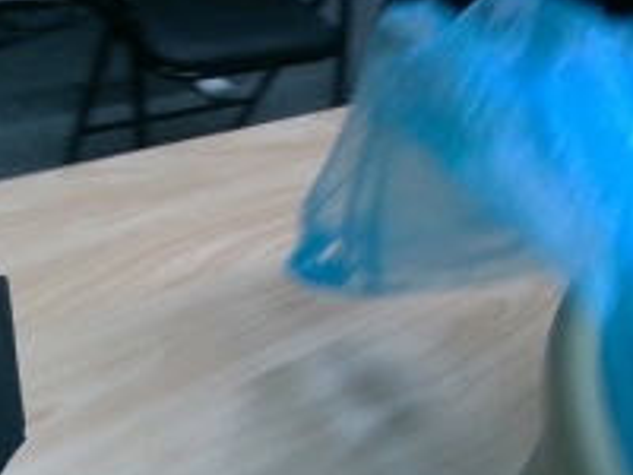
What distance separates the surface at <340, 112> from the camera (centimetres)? 64.0 cm
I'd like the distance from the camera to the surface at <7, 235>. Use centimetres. 43.0 cm
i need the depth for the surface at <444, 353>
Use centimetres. 42.7 cm
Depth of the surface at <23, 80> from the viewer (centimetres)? 175.4 cm
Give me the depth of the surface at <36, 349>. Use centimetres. 36.6 cm
